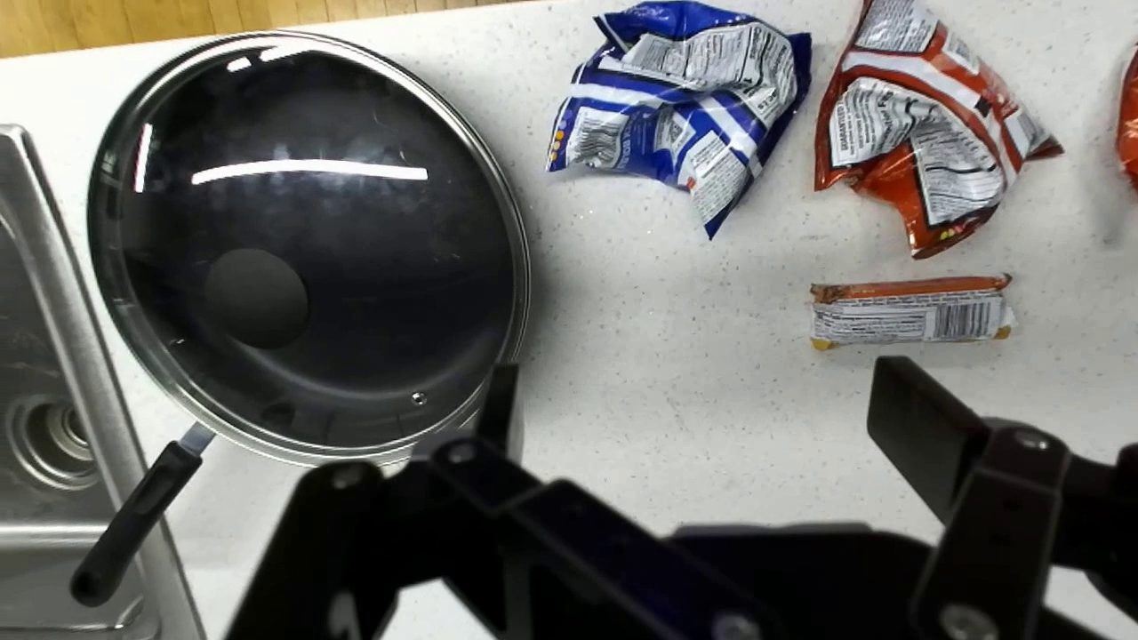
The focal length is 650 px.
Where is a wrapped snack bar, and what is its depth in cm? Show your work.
Position in the image: (917, 311)
Edges: (910, 281), (913, 342)
Apparent size = sqrt((913 - 910)^2 + (342 - 281)^2) = 61 px
Actual size ≈ 4.1 cm
Depth = focal length * actual size / apparent size = 650 * 4.1 / 61 = 43.7 cm
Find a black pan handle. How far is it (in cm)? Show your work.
Position in the image: (138, 524)
Edges: (80, 603), (204, 425)
Apparent size = sqrt((204 - 80)^2 + (603 - 425)^2) = 217 px
Actual size ≈ 15.6 cm
Depth = focal length * actual size / apparent size = 650 * 15.6 / 217 = 46.7 cm
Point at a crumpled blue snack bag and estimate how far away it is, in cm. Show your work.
Position in the image: (685, 106)
Edges: (578, 66), (776, 143)
Apparent size = sqrt((776 - 578)^2 + (143 - 66)^2) = 212 px
Actual size ≈ 12.6 cm
Depth = focal length * actual size / apparent size = 650 * 12.6 / 212 = 38.6 cm
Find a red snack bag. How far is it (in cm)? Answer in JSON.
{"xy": [933, 125], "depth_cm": 36.2}
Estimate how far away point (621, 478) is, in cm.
50.2
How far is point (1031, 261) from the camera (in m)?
0.420
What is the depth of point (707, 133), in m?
0.376
